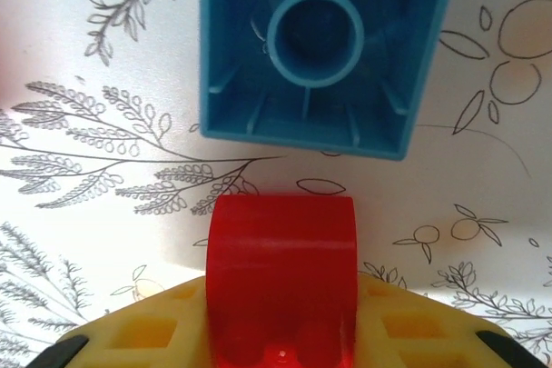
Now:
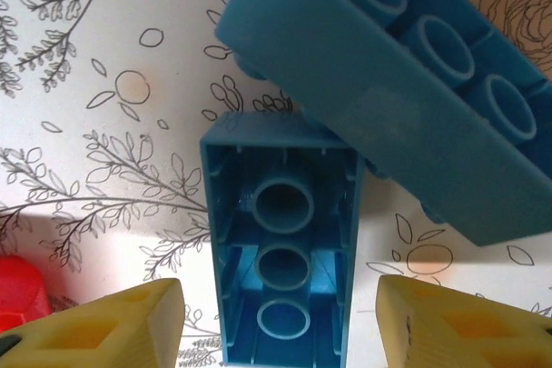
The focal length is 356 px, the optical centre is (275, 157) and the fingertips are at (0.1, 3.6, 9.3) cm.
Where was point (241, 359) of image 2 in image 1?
[234, 128]
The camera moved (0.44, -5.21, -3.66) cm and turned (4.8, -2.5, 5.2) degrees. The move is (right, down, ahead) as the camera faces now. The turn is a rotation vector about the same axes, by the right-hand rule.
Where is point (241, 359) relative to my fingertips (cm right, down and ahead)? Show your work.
Same point in image 1: (234, 128)
Lens distortion: small
With the camera's turn undone = (234, 128) rotated by (-4.8, 2.5, -5.2) degrees = (249, 161)
Shift in y = 161 - 359 = -198 px
Pixels from centre = 161 - 157 = 4 px
Depth = (focal length * move down - pixels from centre * move ahead) / shift = (356 * (-5.21) - 4 * (-3.66)) / (-198) = (-1854.76 - (-14.64)) / (-198) = -1840.12 / (-198) = 9.3 cm
Right of the camera = (x - centre x) * depth / focal length = (241 - 275) * 9.3 / 356 = -0.9 cm
Down from the camera = (y - centre y) * depth / focal length = (359 - 157) * 9.3 / 356 = 5.3 cm
Offset = (right, down, depth) - fingertips = (-0.9, 5.3, 9.3) - (0.1, 3.6, 9.3) = (-1.0, 1.7, 0.0) cm
Is that point where the fingertips would close? maybe
